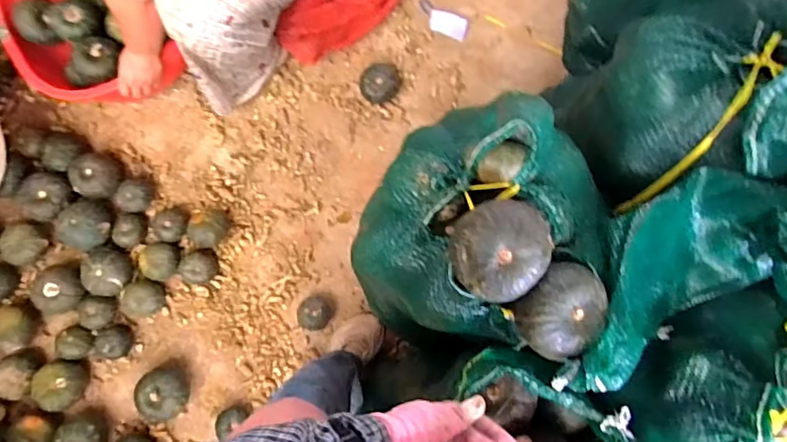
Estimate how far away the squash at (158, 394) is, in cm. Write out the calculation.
Edges: (160, 366), (160, 422)
Actual size ≈ 12.8 cm
Size in the image = 422 − 366 = 56 px
Focal length ≈ 510 px
Distance from the camera = focal length × actual size / size in the image = 510 × 12.8 / 56 = 116.6 cm
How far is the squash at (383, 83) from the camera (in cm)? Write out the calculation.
Edges: (358, 83), (401, 83)
Actual size ≈ 10.5 cm
Size in the image = 401 − 358 = 43 px
Distance from the camera = focal length × actual size / size in the image = 510 × 10.5 / 43 = 124.5 cm
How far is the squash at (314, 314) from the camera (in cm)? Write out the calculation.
Edges: (314, 293), (314, 331)
Actual size ≈ 8.8 cm
Size in the image = 331 − 293 = 38 px
Distance from the camera = focal length × actual size / size in the image = 510 × 8.8 / 38 = 118.1 cm
